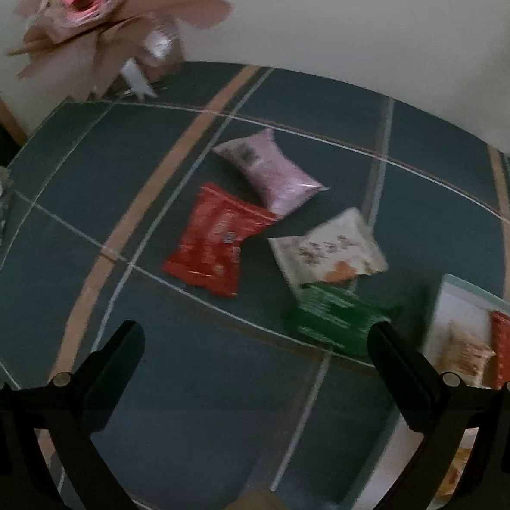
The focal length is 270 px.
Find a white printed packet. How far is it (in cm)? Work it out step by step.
Location: (331, 249)
Edge pixels: (317, 225), (339, 281)
Size in the image = sqrt((339 - 317)^2 + (281 - 225)^2) = 60 px
Real size ≈ 5.1 cm
Distance = focal length * real size / size in the image = 270 * 5.1 / 60 = 22.9 cm
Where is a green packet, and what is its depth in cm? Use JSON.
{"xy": [337, 318], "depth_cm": 17.7}
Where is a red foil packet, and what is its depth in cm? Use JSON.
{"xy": [215, 241], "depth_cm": 20.3}
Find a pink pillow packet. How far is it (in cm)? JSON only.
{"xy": [271, 172], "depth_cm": 23.2}
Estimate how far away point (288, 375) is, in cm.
19.2
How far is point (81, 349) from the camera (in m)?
0.21
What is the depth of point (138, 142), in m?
0.31
